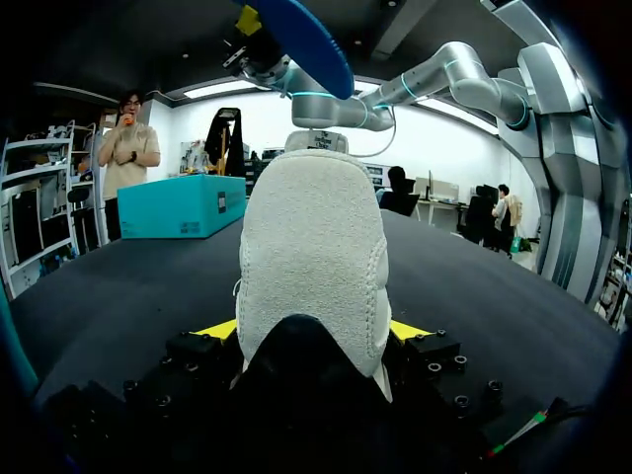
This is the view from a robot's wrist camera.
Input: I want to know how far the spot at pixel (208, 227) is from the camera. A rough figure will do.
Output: approx. 427 mm
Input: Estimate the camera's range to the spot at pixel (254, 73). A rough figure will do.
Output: approx. 271 mm
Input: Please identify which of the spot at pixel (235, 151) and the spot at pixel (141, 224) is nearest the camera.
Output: the spot at pixel (141, 224)
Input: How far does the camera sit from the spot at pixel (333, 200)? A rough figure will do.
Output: approx. 73 mm
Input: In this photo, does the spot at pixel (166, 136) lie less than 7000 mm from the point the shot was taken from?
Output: yes
